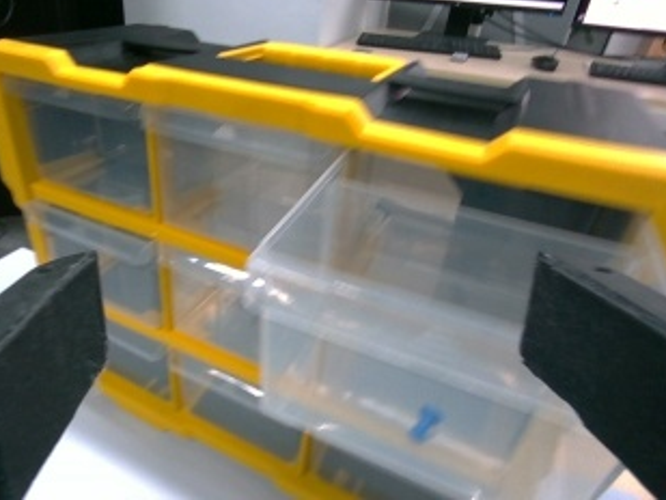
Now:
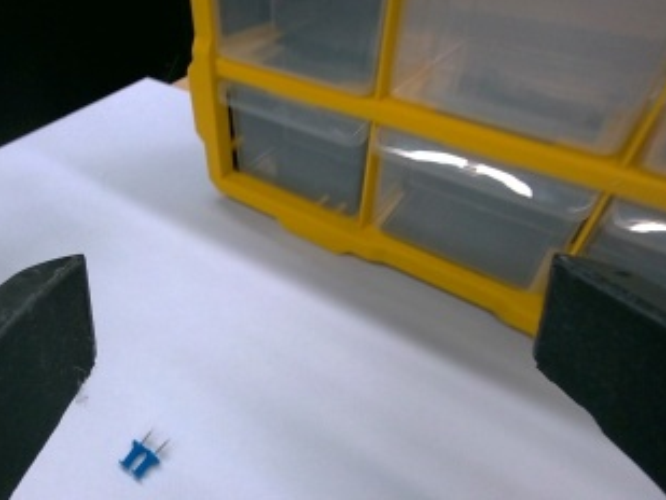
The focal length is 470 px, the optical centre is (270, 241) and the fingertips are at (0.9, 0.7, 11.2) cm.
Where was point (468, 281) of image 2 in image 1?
[252, 456]
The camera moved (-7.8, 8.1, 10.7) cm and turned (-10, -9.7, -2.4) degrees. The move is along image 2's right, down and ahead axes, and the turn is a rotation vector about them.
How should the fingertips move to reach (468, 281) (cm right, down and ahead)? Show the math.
Match in image 1: (252, 456)
Lens distortion: small
With the camera's turn undone = (252, 456) rotated by (10, 9.7, 2.4) degrees = (324, 365)
Shift in x = 324 - 468 = -144 px
Pixels from centre = 324 - 270 = 54 px
Depth = (focal length · move right - pixels from centre · move ahead) / shift = (470 · (-7.8) - 54 · 10.7) / (-144) = (-3666 - 577.8) / (-144) = -4243.8 / (-144) = 29.5 cm
Right of the camera = (x - centre x) · depth / focal length = (468 - 270) · 29.5 / 470 = 12.4 cm
Down from the camera = (y - centre y) · depth / focal length = (281 - 241) · 29.5 / 470 = 2.5 cm
From the fingertips = (right, down, depth) - fingertips = (12.4, 2.5, 29.5) - (0.9, 0.7, 11.2) = (11.5, 1.8, 18.3) cm
Between the fingers? no
